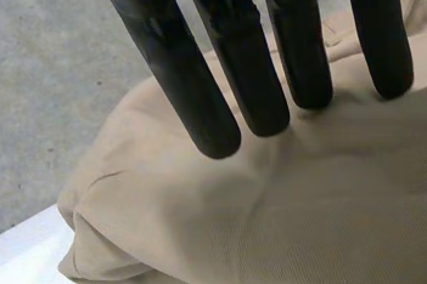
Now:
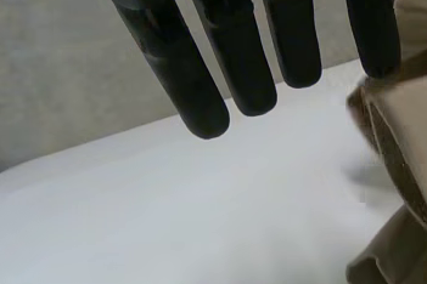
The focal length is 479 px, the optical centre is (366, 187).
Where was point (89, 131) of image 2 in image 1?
out of view
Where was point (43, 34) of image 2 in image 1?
out of view
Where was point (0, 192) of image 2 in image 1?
out of view
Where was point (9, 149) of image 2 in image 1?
out of view
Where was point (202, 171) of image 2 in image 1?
out of view
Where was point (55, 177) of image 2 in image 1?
out of view
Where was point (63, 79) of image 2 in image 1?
out of view
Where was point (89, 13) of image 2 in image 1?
out of view
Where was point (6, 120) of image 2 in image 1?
out of view
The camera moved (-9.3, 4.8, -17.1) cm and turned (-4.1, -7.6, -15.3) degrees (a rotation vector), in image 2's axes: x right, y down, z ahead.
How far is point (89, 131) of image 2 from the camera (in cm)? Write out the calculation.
In image 1: out of view, so can't triangulate
Depth ~ 66.0 cm
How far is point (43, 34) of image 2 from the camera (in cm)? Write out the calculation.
In image 1: out of view, so can't triangulate
Depth ~ 60.3 cm
